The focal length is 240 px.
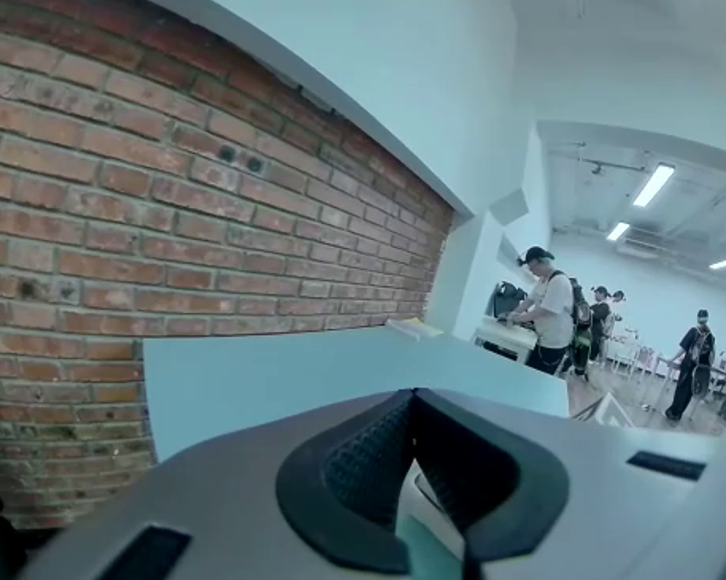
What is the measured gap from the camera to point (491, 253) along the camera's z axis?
4.431 ft

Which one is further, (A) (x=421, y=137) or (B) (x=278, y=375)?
(A) (x=421, y=137)

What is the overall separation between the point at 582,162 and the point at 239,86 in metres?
3.661

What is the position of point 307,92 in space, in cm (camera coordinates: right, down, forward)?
(-16.8, -51.5, 52.6)

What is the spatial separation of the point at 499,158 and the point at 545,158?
217.0 centimetres

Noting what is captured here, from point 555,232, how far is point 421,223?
16.152 ft

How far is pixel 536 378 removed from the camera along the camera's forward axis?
2.588 ft

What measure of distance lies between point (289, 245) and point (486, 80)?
1.260 m

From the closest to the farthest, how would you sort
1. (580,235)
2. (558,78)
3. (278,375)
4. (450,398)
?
(450,398)
(278,375)
(558,78)
(580,235)

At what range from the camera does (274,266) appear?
66.3 centimetres

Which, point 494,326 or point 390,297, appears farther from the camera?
point 494,326

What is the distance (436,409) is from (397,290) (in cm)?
102.5

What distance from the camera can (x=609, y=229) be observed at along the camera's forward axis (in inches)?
124.80

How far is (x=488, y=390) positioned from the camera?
2.156 ft

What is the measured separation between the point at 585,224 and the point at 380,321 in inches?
211.65

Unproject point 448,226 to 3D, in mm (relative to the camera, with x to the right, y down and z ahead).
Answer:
(482, -362, 1269)

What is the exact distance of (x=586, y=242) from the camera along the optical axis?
361.5 centimetres

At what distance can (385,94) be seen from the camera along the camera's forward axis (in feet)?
1.798

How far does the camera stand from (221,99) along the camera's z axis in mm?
423

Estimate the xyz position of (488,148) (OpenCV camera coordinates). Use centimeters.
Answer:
(65.9, -77.2, 105.3)

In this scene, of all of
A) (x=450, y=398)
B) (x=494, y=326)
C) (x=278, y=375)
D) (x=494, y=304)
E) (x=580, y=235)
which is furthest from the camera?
(x=580, y=235)

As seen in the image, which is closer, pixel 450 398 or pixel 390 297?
pixel 450 398

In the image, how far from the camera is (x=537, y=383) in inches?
29.40
